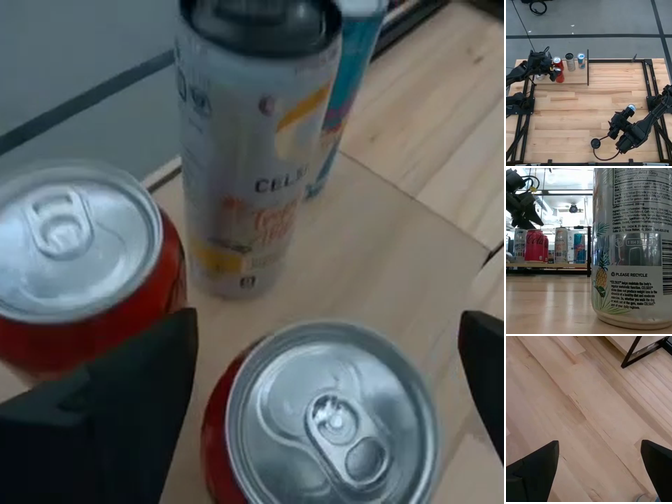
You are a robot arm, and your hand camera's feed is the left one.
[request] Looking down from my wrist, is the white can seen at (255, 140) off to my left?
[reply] Yes
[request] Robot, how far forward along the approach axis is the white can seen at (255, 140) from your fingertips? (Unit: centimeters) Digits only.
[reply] 6.6
